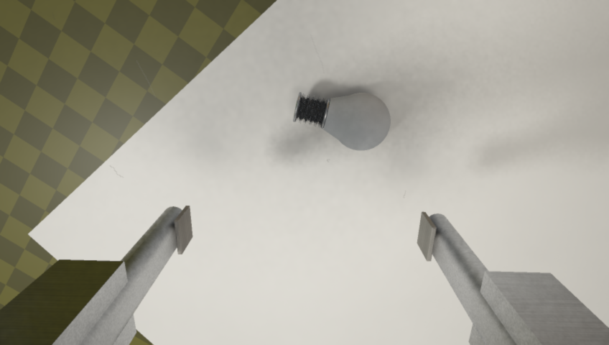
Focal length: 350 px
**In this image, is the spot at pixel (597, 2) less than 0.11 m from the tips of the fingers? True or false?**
false

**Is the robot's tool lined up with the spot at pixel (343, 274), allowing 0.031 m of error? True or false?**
false

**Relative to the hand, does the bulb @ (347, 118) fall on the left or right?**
right

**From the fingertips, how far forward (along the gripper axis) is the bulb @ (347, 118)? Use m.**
0.033 m

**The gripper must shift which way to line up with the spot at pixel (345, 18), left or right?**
right

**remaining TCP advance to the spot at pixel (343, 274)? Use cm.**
5.8 cm

